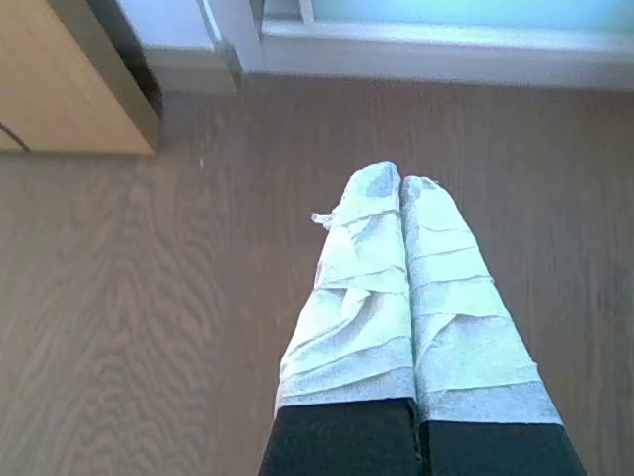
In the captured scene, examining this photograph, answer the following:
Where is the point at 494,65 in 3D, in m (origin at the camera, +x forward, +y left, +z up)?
(0.723, -0.208, 0.202)

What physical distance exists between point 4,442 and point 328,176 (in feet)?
1.45

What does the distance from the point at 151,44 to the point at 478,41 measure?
367 mm

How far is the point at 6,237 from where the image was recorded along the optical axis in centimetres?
73.1

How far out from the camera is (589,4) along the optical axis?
2.060 ft

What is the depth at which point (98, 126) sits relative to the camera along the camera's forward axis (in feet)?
2.20

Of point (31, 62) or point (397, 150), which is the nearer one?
point (31, 62)

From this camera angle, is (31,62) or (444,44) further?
(444,44)

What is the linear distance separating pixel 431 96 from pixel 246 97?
226 mm

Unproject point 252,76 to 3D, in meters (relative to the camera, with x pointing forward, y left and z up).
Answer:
(0.779, 0.078, 0.200)

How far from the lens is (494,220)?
0.70m

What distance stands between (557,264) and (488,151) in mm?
151

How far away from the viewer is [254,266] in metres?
0.70

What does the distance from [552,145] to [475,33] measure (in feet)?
0.52

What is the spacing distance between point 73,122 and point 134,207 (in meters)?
0.12

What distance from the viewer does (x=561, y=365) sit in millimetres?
651

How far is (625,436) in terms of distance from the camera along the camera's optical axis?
0.63m

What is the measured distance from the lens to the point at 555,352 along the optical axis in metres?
0.66

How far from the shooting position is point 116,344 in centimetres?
68.5

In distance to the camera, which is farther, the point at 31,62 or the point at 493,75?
the point at 493,75

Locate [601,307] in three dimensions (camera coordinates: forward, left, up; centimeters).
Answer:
(66.7, -30.4, -7.3)
